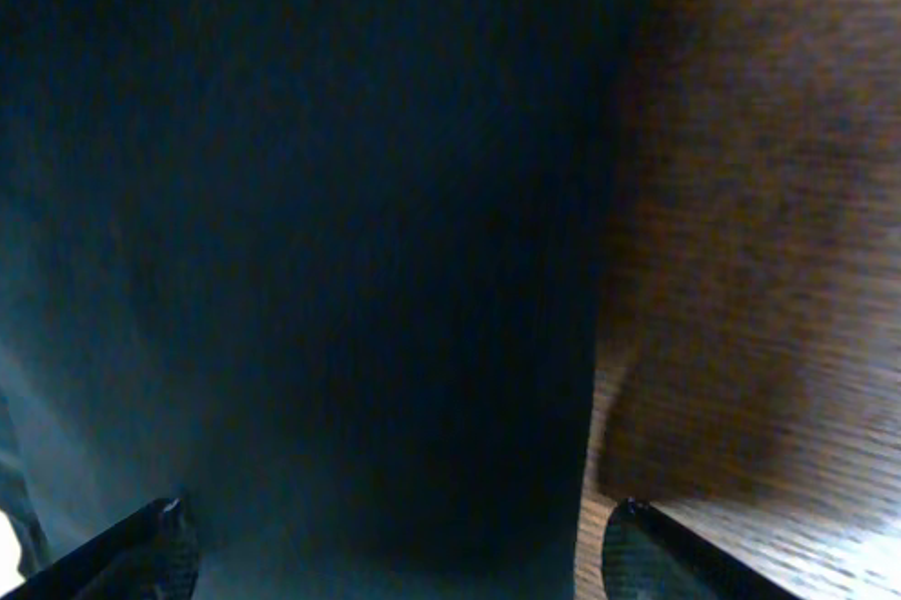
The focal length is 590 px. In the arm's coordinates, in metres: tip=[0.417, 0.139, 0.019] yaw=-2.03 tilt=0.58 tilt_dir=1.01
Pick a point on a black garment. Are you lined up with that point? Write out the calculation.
Black garment: at (210, 208)
Where the gripper would land: (452, 471)
Error right in the picture ≈ -0.049 m
Error up in the picture ≈ 0.045 m
Picture right, in the arm's axes = (cos(yaw), sin(yaw)) = (cos(-2.03), sin(-2.03)) = (-0.443, -0.896)
Picture up, in the arm's axes = (-sin(yaw), cos(yaw)) = (0.896, -0.443)
Move = error right · picture right + error up · picture up = -0.049 · (-0.443, -0.896) + 0.045 · (0.896, -0.443) = (0.062, 0.024) m
Goal = tip + move = (0.417, 0.139) + (0.062, 0.024) = (0.479, 0.163) m
Distance to move = √(0.062² + 0.024²) = 0.066 m
Lined up (within 0.02 m)? 0.066 ≥ 0.02, so no
